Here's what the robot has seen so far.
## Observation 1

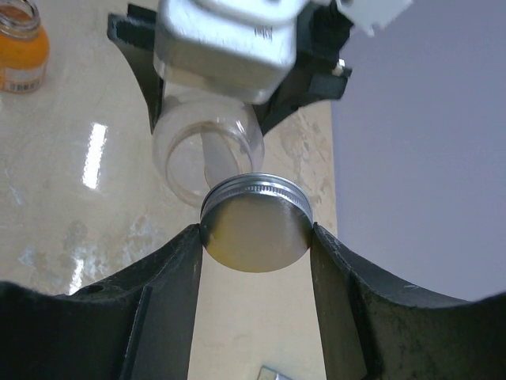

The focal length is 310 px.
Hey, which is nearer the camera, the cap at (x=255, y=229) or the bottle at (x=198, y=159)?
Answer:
cap
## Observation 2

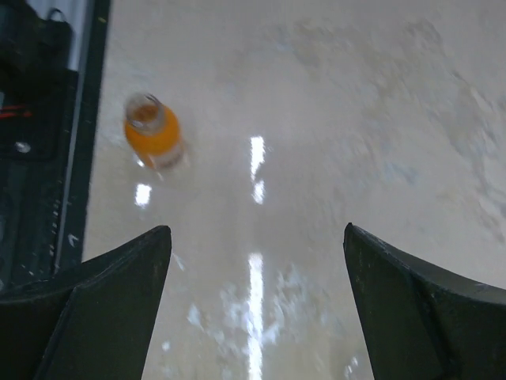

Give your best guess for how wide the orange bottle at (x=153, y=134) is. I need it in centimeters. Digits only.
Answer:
6.0
